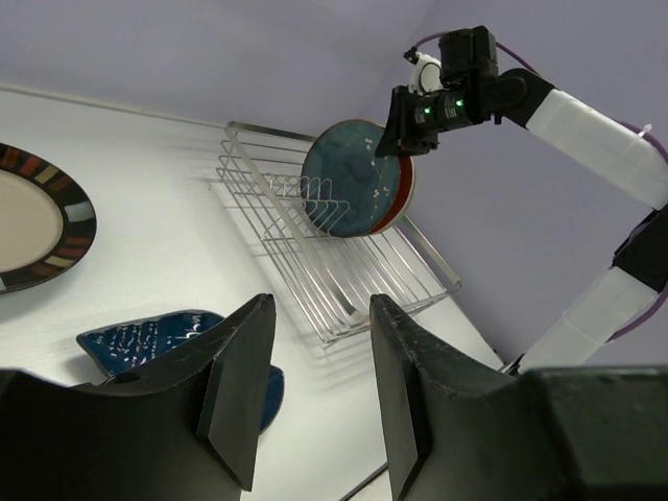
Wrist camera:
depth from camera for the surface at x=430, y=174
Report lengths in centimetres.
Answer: Roughly 96.2 cm from the viewpoint.
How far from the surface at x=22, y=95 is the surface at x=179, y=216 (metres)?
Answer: The distance is about 0.292 m.
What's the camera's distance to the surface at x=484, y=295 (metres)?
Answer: About 0.895 m.
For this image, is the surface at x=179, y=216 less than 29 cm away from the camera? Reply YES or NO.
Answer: NO
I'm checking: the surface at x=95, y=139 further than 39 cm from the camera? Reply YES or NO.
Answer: YES
